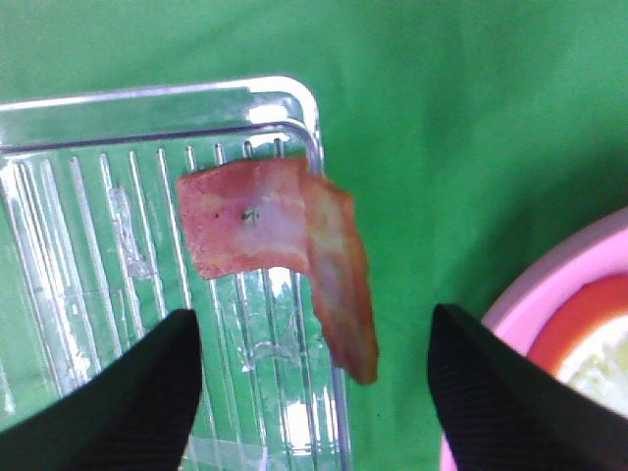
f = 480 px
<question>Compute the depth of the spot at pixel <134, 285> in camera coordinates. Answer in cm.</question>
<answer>Around 19.5 cm.</answer>
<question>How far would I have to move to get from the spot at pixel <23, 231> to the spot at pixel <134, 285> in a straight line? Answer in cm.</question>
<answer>Around 4.7 cm.</answer>
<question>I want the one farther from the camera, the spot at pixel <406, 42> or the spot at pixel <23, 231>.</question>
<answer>The spot at pixel <23, 231>.</answer>
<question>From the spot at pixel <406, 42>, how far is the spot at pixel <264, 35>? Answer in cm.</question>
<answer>Around 4.8 cm.</answer>
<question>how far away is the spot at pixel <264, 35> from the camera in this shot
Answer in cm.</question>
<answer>Around 16.6 cm.</answer>
